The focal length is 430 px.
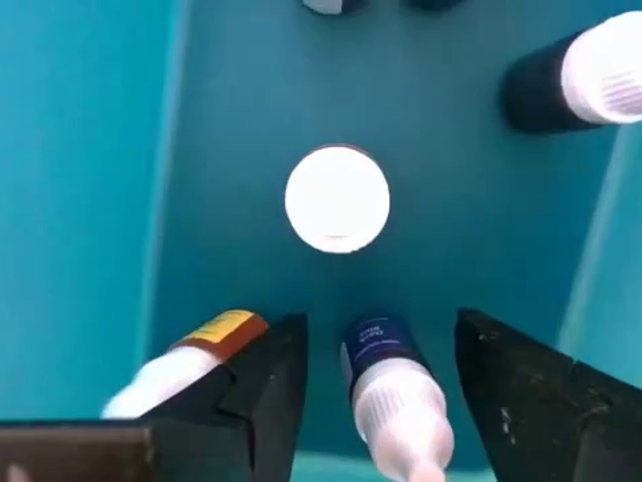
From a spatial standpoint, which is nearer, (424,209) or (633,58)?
(633,58)

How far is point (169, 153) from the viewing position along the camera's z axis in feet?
0.34

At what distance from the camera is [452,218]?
106mm

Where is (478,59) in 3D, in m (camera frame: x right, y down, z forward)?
(0.036, -0.042, 0.098)

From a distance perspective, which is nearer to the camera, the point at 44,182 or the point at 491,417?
the point at 491,417

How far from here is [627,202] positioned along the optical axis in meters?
0.11

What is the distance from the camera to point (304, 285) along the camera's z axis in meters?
0.11

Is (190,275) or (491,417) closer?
(491,417)

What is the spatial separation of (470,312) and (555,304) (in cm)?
2.9

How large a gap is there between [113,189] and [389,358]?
0.07 metres

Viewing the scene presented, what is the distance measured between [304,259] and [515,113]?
0.06m

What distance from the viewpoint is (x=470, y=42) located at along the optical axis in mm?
98

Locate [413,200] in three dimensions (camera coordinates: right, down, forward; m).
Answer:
(0.023, -0.010, 0.105)

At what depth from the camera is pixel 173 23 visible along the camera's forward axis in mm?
97

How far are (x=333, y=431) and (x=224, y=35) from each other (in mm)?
102

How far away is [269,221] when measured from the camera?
0.345 feet

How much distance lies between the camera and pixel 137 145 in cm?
10.2
